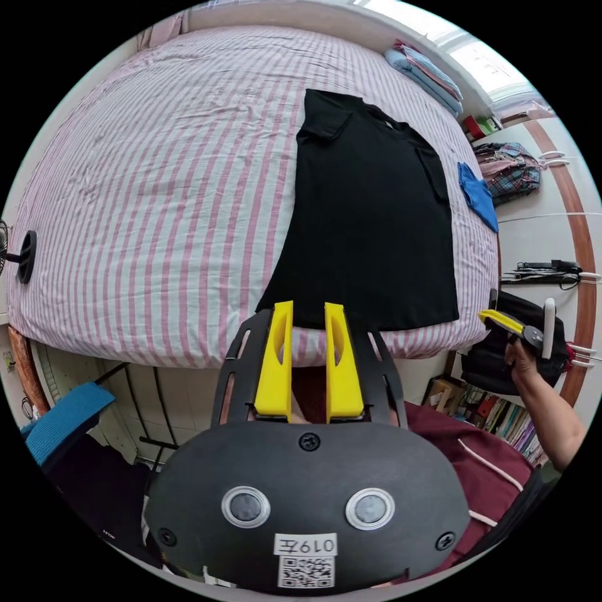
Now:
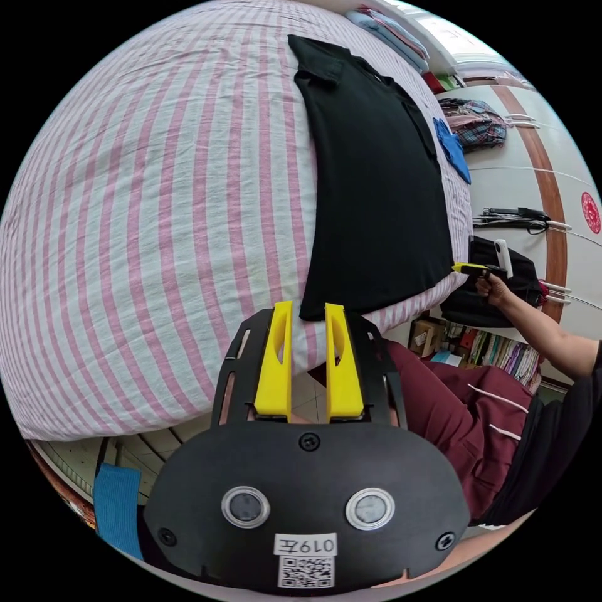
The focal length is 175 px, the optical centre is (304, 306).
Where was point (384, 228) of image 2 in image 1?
[351, 261]
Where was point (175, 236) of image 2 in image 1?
[194, 243]
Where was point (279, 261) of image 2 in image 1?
[251, 271]
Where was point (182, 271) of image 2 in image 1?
[192, 264]
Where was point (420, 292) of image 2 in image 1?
[395, 329]
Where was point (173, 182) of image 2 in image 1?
[200, 212]
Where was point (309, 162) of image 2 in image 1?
[289, 206]
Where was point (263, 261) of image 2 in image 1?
[240, 269]
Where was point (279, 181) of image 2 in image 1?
[263, 219]
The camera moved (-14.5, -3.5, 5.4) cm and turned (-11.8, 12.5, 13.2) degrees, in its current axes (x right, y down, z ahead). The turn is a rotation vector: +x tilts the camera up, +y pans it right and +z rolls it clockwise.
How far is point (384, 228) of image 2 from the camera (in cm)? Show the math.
In image 1: (351, 261)
Lens distortion: too large to triangulate
Estimated depth: about 26.6 cm
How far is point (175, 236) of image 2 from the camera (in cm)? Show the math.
In image 1: (194, 243)
Lens distortion: too large to triangulate
Estimated depth: about 14.1 cm
